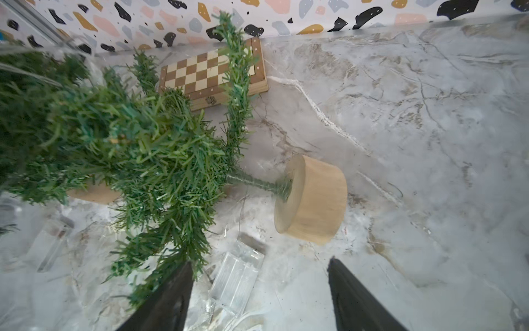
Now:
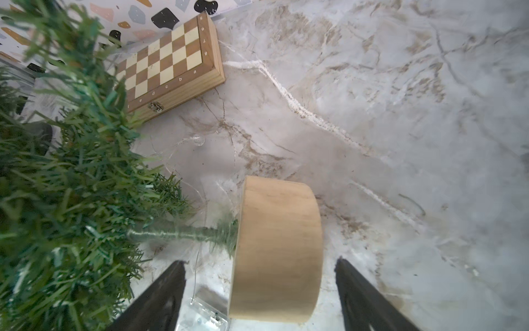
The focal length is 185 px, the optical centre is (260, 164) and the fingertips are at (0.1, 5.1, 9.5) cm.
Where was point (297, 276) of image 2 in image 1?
[332, 209]
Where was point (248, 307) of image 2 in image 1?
[302, 223]
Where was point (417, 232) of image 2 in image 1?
[397, 206]
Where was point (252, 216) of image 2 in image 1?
[310, 173]
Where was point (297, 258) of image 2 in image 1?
[333, 200]
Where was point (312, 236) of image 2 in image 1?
[342, 190]
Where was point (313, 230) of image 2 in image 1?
[343, 187]
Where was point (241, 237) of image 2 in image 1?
[304, 183]
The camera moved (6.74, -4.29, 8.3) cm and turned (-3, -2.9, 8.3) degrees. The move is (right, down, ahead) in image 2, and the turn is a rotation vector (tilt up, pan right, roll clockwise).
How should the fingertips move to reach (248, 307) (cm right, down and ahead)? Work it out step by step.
In image 1: (302, 223)
Lens distortion: small
Corrected for the turn = (302, 223) rotated by (3, 2.9, -8.3) degrees = (319, 206)
Disparity in y = 206 - 307 = -101 px
Pixels from centre = 206 - 164 = 42 px
Depth = (focal length · move down - pixels from centre · move ahead) / disparity = (185 · (-4.29) - 42 · 8.3) / (-101) = (-793.65 - 348.6) / (-101) = -1142.25 / (-101) = 11.3 cm
Right of the camera ≈ -0.7 cm
Down from the camera ≈ 8.2 cm
From the fingertips = (right, down, depth) - fingertips = (-0.7, 8.2, 11.3) - (0.1, 5.1, 9.5) = (-0.8, 3.1, 1.8) cm
Would the fingertips close on that exact spot? no
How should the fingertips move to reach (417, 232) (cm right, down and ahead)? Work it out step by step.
In image 1: (397, 206)
Lens distortion: small
Corrected for the turn = (397, 206) rotated by (3, 2.9, -8.3) degrees = (415, 176)
Disparity in y = 176 - 232 = -56 px
Pixels from centre = 176 - 164 = 12 px
Depth = (focal length · move down - pixels from centre · move ahead) / disparity = (185 · (-4.29) - 12 · 8.3) / (-56) = (-793.65 - 99.6) / (-56) = -893.25 / (-56) = 16.0 cm
Right of the camera ≈ 13.6 cm
Down from the camera ≈ 5.5 cm
From the fingertips = (right, down, depth) - fingertips = (13.6, 5.5, 16.0) - (0.1, 5.1, 9.5) = (13.5, 0.4, 6.5) cm
Would the fingertips close on that exact spot? no
